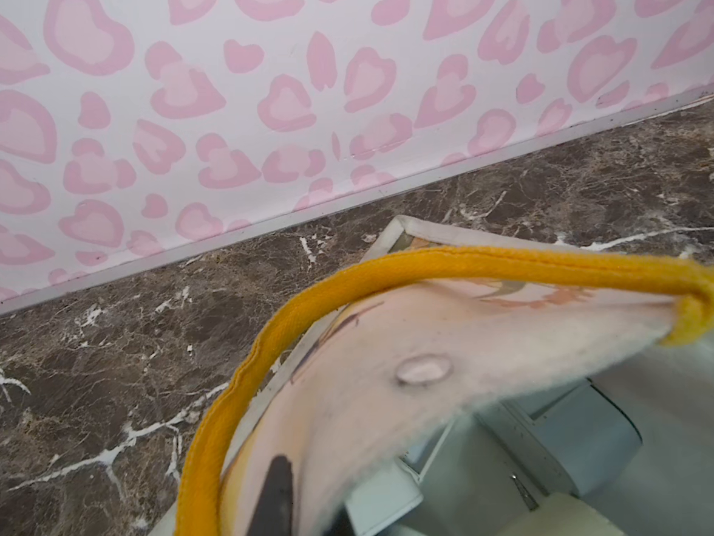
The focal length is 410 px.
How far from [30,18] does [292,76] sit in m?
0.229

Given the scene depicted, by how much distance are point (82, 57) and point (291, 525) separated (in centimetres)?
40.8

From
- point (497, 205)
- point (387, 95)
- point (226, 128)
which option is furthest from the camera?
point (497, 205)

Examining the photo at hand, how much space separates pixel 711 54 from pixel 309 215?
501mm

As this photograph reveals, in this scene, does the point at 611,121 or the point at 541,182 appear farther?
the point at 611,121

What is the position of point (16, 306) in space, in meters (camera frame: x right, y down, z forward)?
(-0.438, 0.047, 0.469)

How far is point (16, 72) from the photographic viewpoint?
0.316m

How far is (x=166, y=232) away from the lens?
494 mm

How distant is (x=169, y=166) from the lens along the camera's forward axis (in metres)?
0.428

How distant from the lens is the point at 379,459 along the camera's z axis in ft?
0.268

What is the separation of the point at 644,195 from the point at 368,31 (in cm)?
32.1

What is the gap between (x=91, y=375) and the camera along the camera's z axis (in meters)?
0.406

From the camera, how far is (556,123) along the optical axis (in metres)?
0.542

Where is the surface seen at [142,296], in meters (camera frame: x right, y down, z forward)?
(-0.256, 0.032, 0.455)

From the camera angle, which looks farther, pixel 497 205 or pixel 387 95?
pixel 497 205

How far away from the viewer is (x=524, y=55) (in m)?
0.458

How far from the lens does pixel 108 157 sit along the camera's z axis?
1.307 feet

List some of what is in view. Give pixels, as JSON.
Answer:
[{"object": "yellow handle", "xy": [486, 261]}]
